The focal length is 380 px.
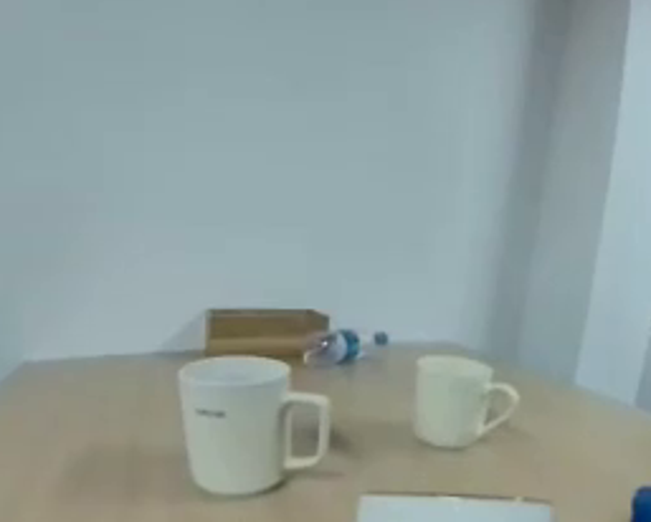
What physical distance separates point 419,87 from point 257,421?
91.3 cm

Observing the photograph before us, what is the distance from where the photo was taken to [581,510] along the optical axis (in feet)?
0.72

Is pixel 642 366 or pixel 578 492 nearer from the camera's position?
pixel 578 492

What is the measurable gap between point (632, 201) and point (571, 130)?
0.960 ft

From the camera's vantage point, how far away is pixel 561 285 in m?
1.00

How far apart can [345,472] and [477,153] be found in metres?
0.95

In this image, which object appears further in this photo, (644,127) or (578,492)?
(644,127)

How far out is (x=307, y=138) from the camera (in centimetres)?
88.1

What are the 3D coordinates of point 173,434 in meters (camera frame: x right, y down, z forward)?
(-0.174, 0.173, 0.404)

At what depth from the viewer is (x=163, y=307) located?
791 millimetres

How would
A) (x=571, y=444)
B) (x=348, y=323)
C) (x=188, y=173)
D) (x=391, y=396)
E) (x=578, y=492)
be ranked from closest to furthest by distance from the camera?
1. (x=578, y=492)
2. (x=571, y=444)
3. (x=391, y=396)
4. (x=188, y=173)
5. (x=348, y=323)

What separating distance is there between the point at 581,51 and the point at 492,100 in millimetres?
398

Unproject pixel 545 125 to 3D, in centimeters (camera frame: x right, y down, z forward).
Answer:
(65.0, -47.7, 111.9)

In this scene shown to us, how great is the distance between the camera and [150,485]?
11.87 inches

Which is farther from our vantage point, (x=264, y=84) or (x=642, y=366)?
(x=642, y=366)

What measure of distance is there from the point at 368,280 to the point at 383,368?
291 millimetres

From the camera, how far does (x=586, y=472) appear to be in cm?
28.0

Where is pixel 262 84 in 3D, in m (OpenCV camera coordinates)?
(-0.140, -0.358, 0.843)

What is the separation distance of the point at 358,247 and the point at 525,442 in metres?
0.63

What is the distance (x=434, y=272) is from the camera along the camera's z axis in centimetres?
100.2

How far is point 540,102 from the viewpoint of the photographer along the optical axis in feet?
3.63

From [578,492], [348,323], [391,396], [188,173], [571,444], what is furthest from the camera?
[348,323]

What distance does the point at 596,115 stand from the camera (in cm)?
97.5
